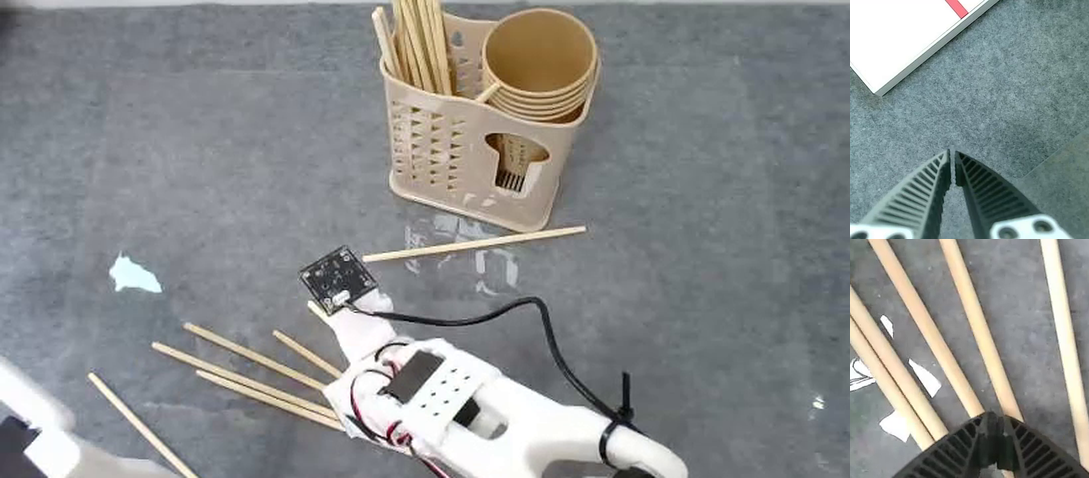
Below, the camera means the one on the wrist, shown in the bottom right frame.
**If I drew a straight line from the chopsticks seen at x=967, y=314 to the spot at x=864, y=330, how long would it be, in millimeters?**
The chopsticks seen at x=967, y=314 and the spot at x=864, y=330 are 39mm apart.

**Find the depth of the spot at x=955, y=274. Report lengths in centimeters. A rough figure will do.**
The spot at x=955, y=274 has a depth from the camera of 13cm.

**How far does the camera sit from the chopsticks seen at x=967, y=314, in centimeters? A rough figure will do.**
The chopsticks seen at x=967, y=314 lies at roughly 13cm from the camera.

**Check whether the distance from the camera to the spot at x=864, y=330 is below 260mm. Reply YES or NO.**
YES

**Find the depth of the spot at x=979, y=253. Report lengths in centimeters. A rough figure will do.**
From where the picture was taken, the spot at x=979, y=253 is about 13cm away.

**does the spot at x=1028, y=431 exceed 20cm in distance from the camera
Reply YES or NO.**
NO

